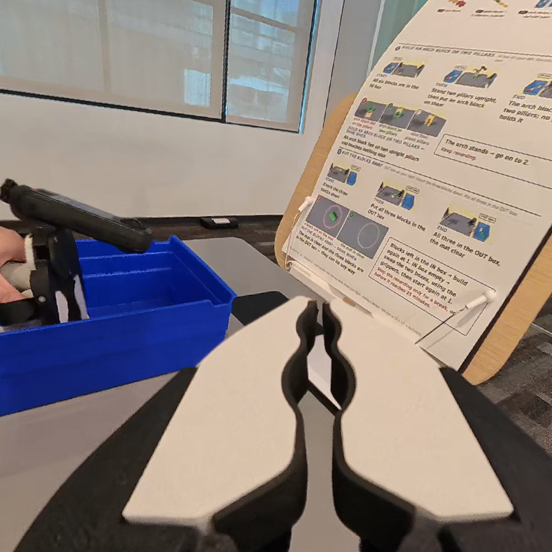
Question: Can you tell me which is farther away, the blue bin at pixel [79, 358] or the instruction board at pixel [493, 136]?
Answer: the blue bin

